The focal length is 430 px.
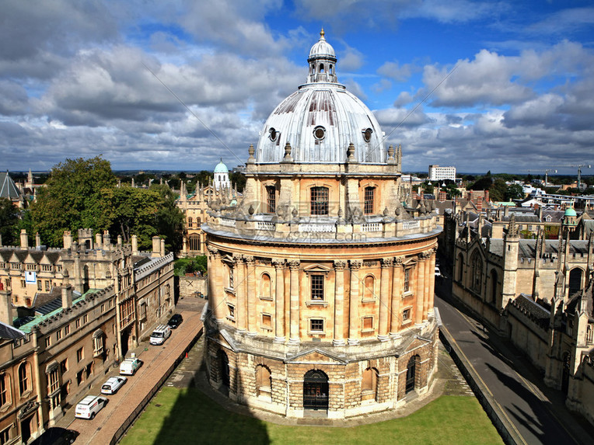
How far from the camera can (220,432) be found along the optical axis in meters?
29.6

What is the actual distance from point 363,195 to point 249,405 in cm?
1837

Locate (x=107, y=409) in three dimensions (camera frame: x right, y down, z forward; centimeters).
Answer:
(-1415, 1400, 3257)

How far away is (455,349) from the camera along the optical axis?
1679 inches

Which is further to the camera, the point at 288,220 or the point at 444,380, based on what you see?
the point at 444,380

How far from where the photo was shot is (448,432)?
29564 mm

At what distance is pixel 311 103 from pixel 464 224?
128ft

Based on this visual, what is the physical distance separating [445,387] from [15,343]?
31504mm

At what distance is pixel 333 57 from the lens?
38.9 meters

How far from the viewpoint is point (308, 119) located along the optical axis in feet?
114

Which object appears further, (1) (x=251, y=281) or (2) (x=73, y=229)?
(2) (x=73, y=229)

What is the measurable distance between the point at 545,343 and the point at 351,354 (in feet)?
60.6

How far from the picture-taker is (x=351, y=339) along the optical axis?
31039 millimetres

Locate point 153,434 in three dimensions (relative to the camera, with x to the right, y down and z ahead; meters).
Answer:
(-9.69, 14.34, 29.41)

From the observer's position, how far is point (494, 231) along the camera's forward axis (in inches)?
2157

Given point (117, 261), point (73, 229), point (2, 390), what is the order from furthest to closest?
point (73, 229)
point (117, 261)
point (2, 390)

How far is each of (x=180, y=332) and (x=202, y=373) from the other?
11068 mm

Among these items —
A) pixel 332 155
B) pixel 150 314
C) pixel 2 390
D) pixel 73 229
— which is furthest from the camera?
pixel 73 229

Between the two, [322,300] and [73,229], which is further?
[73,229]

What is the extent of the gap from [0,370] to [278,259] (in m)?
17.9

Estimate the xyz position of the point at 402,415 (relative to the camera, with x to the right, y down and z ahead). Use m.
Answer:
(7.70, 14.14, 31.59)

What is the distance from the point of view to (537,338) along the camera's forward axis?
38.8 meters

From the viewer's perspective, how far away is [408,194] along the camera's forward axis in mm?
61923
